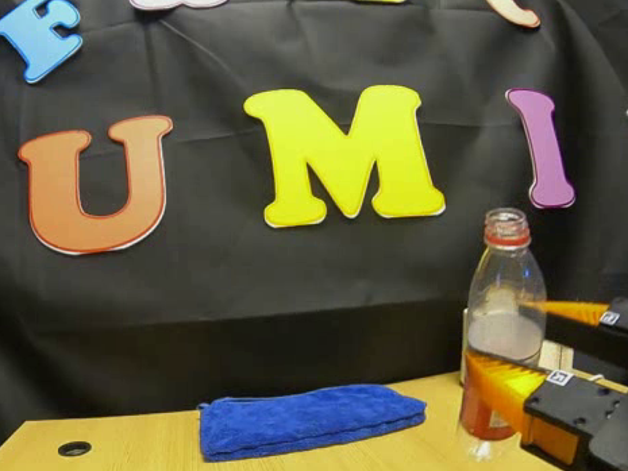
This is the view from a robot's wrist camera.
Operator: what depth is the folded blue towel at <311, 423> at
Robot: About 53.6 cm.
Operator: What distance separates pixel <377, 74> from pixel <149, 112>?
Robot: About 45.2 cm.
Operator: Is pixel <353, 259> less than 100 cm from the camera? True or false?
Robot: True.
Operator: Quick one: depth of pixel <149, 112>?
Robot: About 75.6 cm.
